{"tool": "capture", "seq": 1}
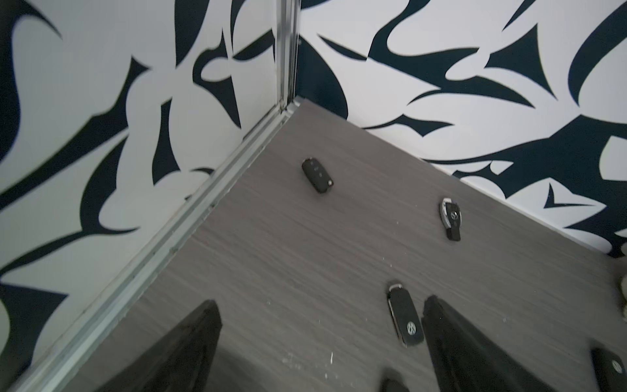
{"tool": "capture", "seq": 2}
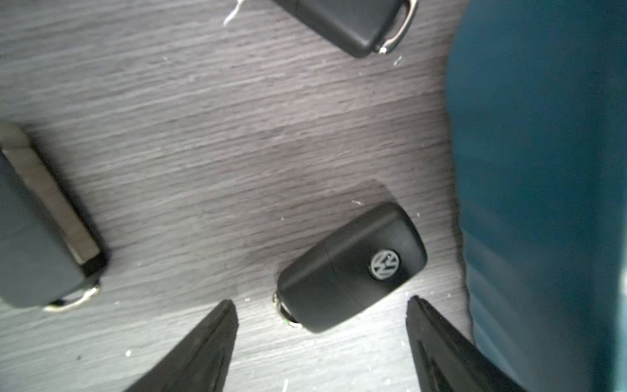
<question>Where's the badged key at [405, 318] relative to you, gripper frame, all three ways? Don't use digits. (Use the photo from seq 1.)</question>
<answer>five inches to the right / eight inches down / five inches forward</answer>
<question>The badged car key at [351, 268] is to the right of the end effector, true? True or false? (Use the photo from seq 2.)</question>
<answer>true</answer>
